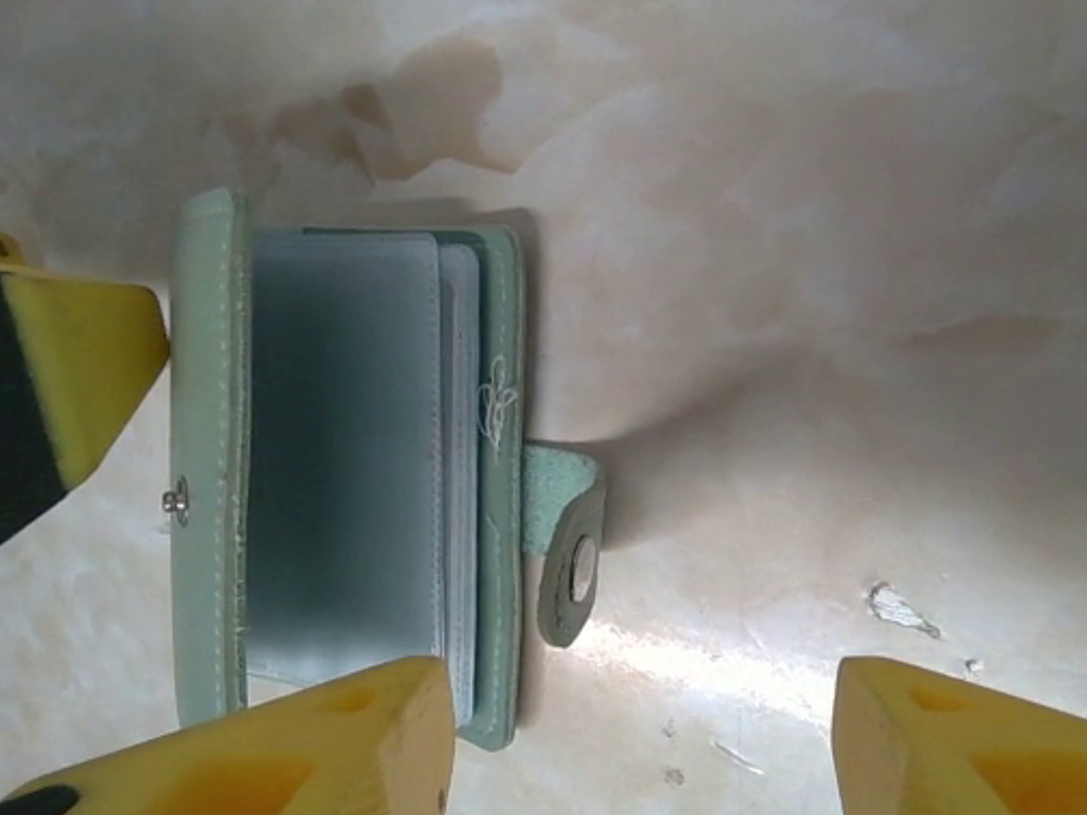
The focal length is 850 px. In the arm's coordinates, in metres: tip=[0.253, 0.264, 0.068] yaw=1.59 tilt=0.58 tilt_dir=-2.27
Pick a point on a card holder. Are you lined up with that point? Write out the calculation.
Card holder: at (363, 535)
Going straight down, the gripper lands at: (794, 556)
Gap right in the picture: about -0.085 m
Gap up in the picture: about -0.002 m
Picture right, in the arm's axes = (cos(yaw), sin(yaw)) = (cos(1.59), sin(1.59)) = (-0.019, 1.000)
Picture up, in the arm's axes = (-sin(yaw), cos(yaw)) = (-1.000, -0.019)
Move = gap right * picture right + gap up * picture up = -0.085 * (-0.019, 1.000) + (-0.002) * (-1.000, -0.019) = (0.004, -0.085) m
New position = tip + move = (0.253, 0.264) + (0.004, -0.085) = (0.257, 0.179) m
Distance to move = sqrt(0.004^2 + (-0.085)^2) = 0.085 m
Lined up (within 0.02 m)? 0.085 >= 0.02, so no
